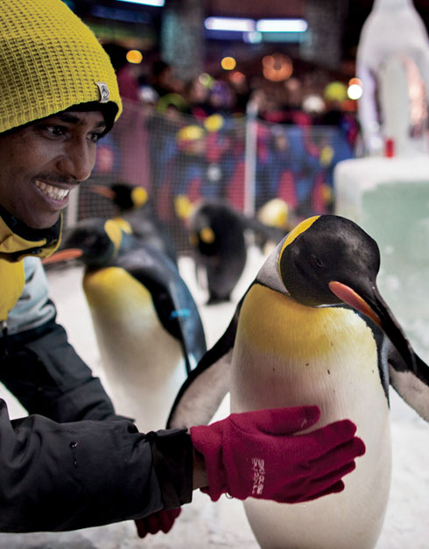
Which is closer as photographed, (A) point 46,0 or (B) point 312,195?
(A) point 46,0

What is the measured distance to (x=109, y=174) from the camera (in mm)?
3254

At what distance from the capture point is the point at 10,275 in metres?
0.83

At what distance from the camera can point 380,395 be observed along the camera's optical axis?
794 mm

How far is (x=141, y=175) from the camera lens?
3.53m

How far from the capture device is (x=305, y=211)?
4.60 m

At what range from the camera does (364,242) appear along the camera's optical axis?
660 millimetres

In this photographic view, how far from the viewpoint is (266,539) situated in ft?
2.81

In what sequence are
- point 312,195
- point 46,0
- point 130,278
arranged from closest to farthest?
1. point 46,0
2. point 130,278
3. point 312,195

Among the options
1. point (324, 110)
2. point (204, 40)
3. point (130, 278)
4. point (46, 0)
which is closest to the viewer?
point (46, 0)

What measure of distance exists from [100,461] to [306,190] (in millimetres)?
4341

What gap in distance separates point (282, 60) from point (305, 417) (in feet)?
29.3

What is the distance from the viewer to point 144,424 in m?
1.30

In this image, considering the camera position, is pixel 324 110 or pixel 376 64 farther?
pixel 324 110

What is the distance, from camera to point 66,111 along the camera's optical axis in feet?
2.31

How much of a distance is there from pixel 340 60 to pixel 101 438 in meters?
8.49

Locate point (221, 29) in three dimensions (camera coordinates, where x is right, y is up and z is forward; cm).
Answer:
(12, 382, 895)

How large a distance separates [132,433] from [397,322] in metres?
0.31

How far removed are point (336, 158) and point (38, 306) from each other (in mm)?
4181

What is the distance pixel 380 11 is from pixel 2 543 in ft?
6.80

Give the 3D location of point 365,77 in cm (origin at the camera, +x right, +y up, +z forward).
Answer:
(59, 76, 223)

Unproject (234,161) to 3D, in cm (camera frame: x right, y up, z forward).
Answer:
(16, 89, 453)

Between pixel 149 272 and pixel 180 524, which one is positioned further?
pixel 149 272
